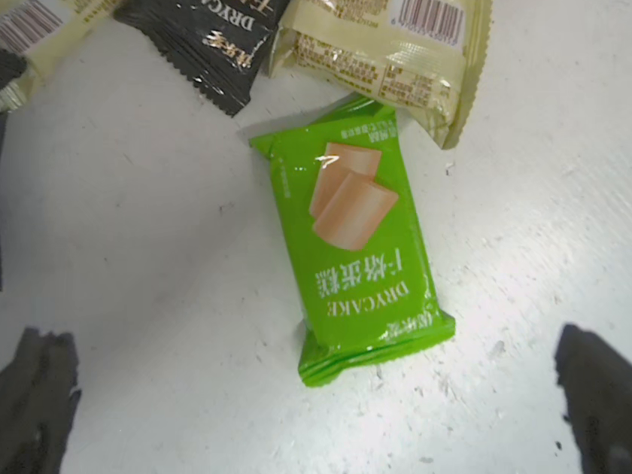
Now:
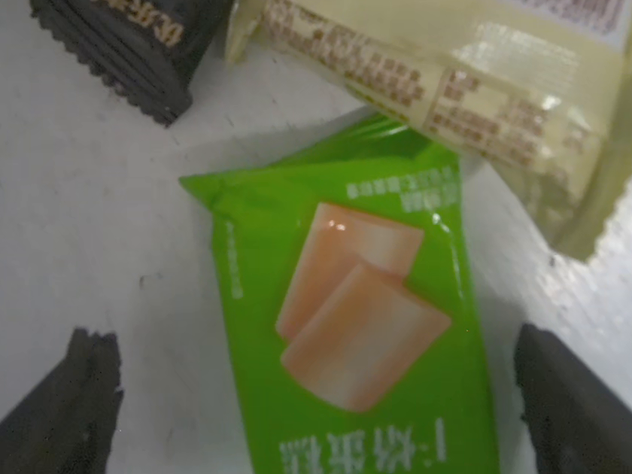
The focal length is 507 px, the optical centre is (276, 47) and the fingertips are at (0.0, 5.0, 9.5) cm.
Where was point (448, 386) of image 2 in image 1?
[399, 231]
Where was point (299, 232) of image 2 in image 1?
[317, 160]
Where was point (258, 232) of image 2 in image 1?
[296, 161]
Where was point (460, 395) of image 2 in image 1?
[406, 235]
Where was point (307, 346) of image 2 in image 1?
[326, 219]
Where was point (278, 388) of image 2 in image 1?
[311, 245]
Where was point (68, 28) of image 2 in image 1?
[183, 61]
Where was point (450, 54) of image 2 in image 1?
[387, 57]
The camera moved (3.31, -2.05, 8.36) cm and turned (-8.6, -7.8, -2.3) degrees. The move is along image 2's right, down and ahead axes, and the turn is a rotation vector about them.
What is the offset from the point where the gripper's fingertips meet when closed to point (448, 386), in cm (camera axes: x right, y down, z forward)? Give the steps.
In image 1: (399, 231)
Lens distortion: small
Without the rotation = (399, 231) rotated by (8.6, 7.8, 2.3) degrees = (462, 160)
Parallax in y = 160 − 386 = -226 px
Pixels from centre = 160 − 47 = 113 px
Depth = (focal length × move down − pixels from centre × move ahead) ÷ parallax = (507 × (-2.05) − 113 × 8.36) ÷ (-226) = (-1039.35 − 944.68) ÷ (-226) = -1984.03 ÷ (-226) = 8.8 cm
Right of the camera ≈ 2.9 cm
Down from the camera ≈ 5.5 cm
From the fingertips = (right, down, depth) − fingertips = (2.9, 5.5, 8.8) − (0.0, 5.0, 9.5) = (2.9, 0.5, -0.7) cm
Is that point where the fingertips would close? maybe
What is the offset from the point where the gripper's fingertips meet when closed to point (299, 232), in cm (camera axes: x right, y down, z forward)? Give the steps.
In image 1: (317, 160)
Lens distortion: small
Without the rotation = (317, 160) rotated by (8.6, 7.8, 2.3) degrees = (383, 86)
Parallax in y = 86 − 232 = -146 px
Pixels from centre = 86 − 47 = 39 px
Depth = (focal length × move down − pixels from centre × move ahead) ÷ parallax = (507 × (-2.05) − 39 × 8.36) ÷ (-146) = (-1039.35 − 326.04) ÷ (-146) = -1365.39 ÷ (-146) = 9.4 cm
Right of the camera ≈ 0.4 cm
Down from the camera ≈ 3.2 cm
From the fingertips = (right, down, depth) − fingertips = (0.4, 3.2, 9.4) − (0.0, 5.0, 9.5) = (0.4, -1.8, -0.1) cm
Is that point where the fingertips would close? maybe
